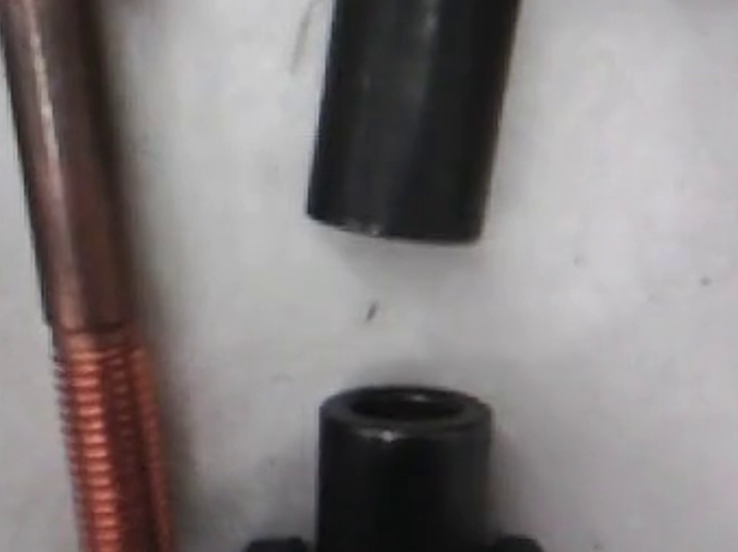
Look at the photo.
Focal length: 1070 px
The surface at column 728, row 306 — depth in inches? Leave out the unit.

4.8

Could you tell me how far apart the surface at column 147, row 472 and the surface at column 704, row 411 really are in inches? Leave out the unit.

2.5

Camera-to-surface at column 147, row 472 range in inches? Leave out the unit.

4.3

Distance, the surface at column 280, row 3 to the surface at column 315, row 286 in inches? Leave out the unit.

1.2

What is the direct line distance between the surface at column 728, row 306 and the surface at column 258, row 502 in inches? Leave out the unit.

2.3

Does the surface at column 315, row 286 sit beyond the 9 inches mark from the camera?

no

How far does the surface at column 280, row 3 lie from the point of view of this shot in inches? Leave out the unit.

4.4

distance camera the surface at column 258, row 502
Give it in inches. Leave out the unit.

4.8

